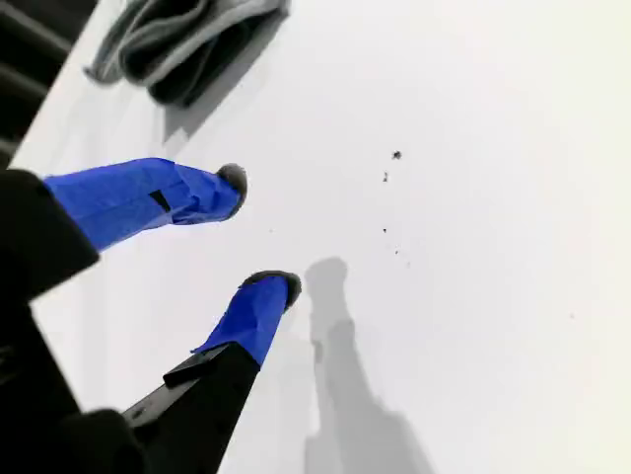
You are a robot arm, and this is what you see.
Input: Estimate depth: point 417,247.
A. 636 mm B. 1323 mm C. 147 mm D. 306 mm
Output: C. 147 mm
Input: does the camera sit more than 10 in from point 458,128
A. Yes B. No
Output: B. No
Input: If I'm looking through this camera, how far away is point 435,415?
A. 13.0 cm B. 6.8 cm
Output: A. 13.0 cm
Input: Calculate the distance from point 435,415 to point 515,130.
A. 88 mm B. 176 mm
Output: A. 88 mm
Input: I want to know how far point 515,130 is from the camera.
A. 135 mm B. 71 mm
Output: A. 135 mm
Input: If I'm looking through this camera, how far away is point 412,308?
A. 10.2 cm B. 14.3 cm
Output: B. 14.3 cm
